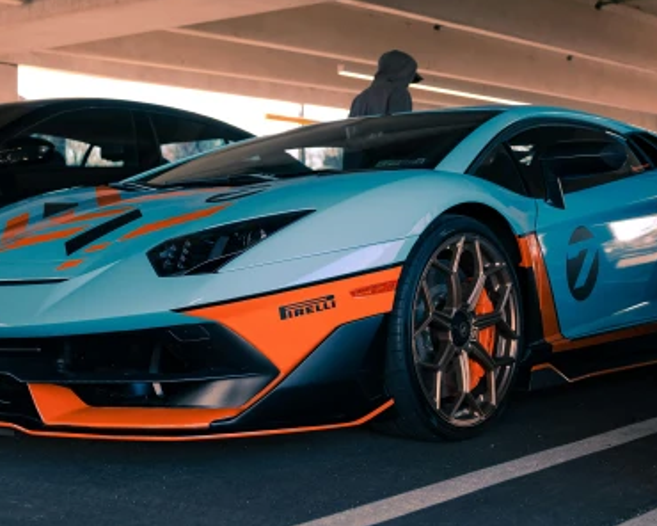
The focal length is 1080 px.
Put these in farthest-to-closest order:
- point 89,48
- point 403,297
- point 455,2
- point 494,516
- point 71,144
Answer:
point 89,48, point 455,2, point 71,144, point 403,297, point 494,516

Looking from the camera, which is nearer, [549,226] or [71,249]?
[71,249]

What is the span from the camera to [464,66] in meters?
17.9

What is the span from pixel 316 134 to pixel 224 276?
153 cm

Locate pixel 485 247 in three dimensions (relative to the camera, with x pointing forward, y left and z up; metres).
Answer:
(3.44, -0.50, 0.05)

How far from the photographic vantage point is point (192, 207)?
10.7 feet

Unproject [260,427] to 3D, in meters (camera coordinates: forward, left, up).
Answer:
(2.88, 0.18, -0.44)

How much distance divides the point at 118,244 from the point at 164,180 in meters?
1.05

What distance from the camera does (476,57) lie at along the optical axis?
59.2 ft

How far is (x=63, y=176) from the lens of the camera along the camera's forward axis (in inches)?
207

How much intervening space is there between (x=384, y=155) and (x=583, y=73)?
59.4 feet

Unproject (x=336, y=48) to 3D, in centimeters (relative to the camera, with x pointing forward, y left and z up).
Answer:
(1601, -12, 318)

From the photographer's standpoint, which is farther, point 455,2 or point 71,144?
point 455,2

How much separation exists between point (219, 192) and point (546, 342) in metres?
1.21

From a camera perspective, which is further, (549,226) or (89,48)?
(89,48)

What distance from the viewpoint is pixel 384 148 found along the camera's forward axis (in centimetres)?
388

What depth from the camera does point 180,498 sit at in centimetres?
271

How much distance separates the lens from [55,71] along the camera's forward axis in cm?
2018

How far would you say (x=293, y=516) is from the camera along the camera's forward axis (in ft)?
8.51

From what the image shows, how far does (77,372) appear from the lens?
287 centimetres

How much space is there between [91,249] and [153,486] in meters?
0.72

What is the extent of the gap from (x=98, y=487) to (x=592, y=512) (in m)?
1.24

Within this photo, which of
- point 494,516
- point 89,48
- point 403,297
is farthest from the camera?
point 89,48
